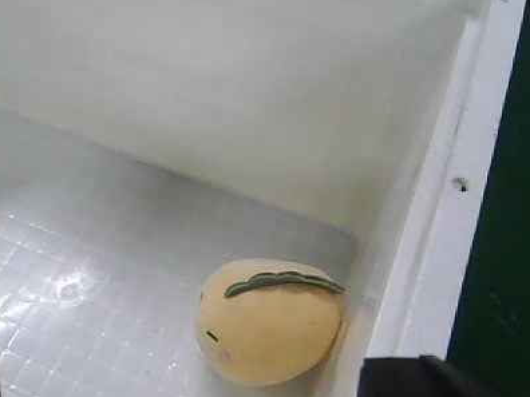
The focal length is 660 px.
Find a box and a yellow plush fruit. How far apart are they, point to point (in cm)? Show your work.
Box: at (20, 133), depth ≈ 50.9 cm
Yellow plush fruit: at (267, 322), depth ≈ 35.7 cm
Gap across the image ≈ 21.0 cm
Depth gap = 50.9 − 35.7 = 15.2 cm
Total distance = √(gap across the image² + depth gap²) = √(21.0² + 15.2²) = 25.9 cm
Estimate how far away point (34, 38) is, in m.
0.447
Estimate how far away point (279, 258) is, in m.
0.451
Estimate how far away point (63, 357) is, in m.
0.408
